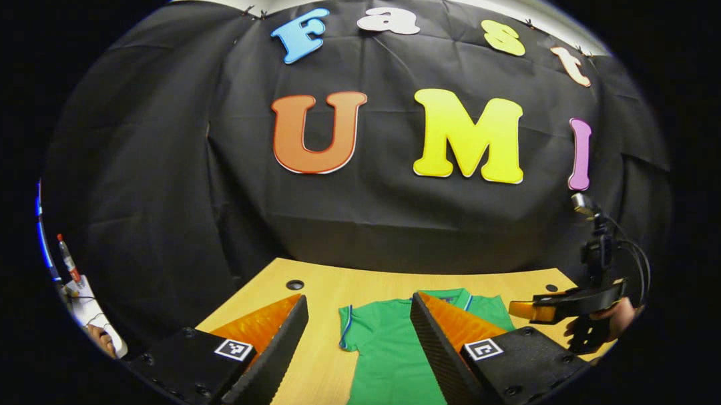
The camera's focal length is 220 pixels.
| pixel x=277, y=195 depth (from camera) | 0.635 m |
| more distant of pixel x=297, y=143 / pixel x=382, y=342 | pixel x=297, y=143 |
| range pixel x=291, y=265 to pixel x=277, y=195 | 0.255 m |
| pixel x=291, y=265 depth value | 0.625 m |
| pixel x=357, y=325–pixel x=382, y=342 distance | 0.072 m |
